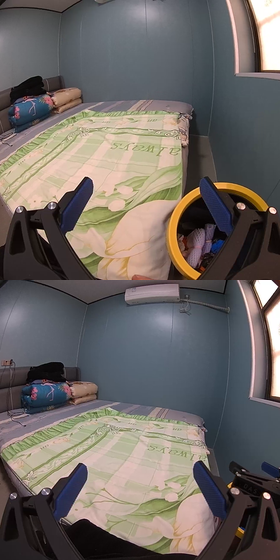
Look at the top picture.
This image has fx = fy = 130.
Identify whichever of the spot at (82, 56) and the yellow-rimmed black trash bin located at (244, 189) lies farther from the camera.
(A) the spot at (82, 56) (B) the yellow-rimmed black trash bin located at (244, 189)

(A) the spot at (82, 56)

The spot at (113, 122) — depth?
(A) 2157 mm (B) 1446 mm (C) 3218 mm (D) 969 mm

(D) 969 mm

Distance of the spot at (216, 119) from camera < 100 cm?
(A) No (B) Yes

(A) No

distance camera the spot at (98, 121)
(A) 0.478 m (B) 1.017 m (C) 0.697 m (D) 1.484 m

(B) 1.017 m

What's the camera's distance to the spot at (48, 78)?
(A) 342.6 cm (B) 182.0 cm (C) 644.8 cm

(B) 182.0 cm

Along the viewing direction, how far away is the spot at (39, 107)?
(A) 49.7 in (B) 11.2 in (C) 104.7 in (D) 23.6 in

(A) 49.7 in

